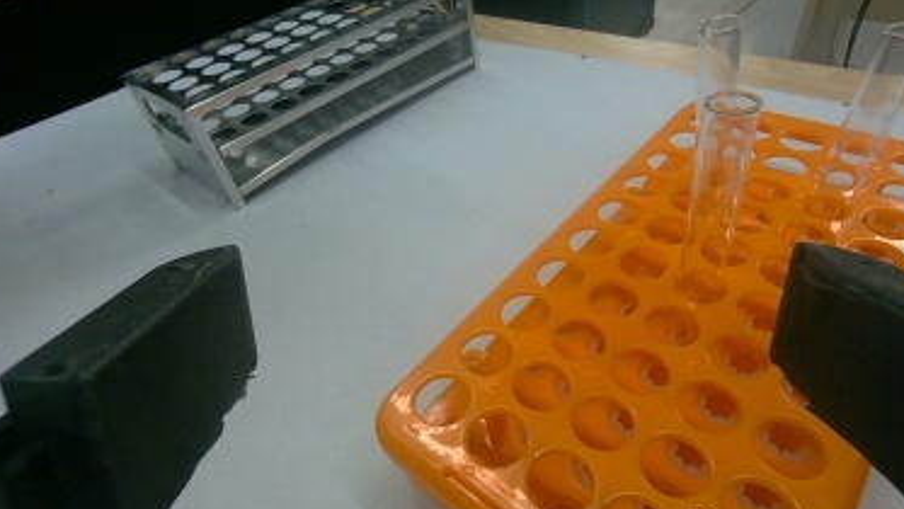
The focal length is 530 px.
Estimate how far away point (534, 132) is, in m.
0.37
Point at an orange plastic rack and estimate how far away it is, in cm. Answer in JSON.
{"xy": [602, 425], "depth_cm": 15.7}
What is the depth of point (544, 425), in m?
0.16
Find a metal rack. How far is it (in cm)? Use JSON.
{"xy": [255, 95], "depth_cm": 34.0}
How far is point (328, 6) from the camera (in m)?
0.40
